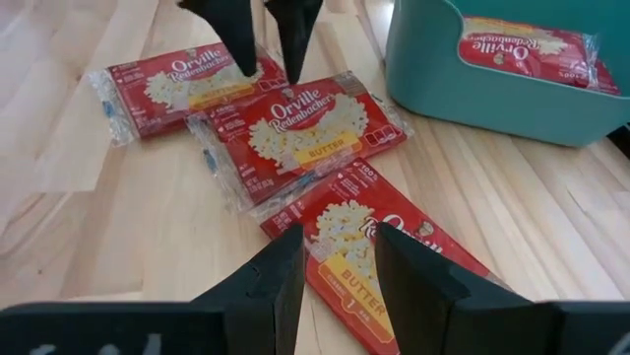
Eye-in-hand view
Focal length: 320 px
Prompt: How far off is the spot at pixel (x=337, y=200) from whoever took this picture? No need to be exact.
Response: About 10 in.

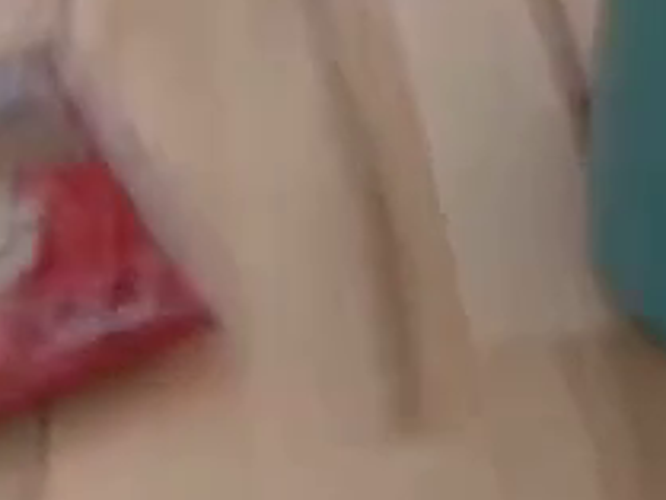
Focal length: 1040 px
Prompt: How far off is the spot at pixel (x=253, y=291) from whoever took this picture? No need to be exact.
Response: About 10 in.

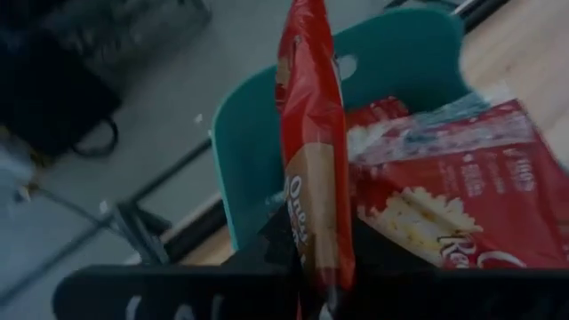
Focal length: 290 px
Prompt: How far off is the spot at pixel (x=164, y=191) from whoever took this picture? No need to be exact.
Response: About 57 in.

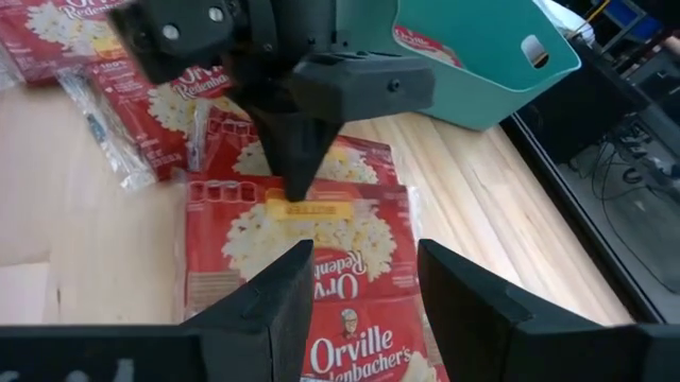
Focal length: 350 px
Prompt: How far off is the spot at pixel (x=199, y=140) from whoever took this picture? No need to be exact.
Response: About 10 in.

